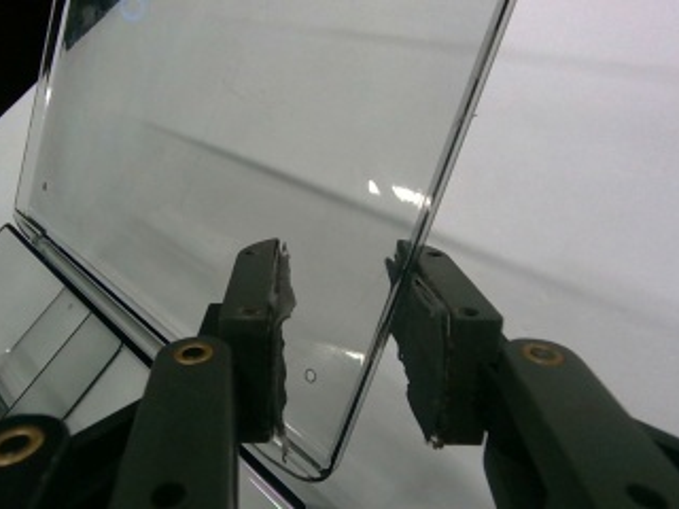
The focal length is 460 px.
- Out of the point at (480, 211) and the point at (419, 459), which one is the farther away?
- The point at (480, 211)
- Is distance camera to the point at (612, 317) smaller than 4in? Return a boolean.
- False
- If I drew a straight line from the point at (641, 268) to the point at (480, 211), how long would it be?
- ~2.0in
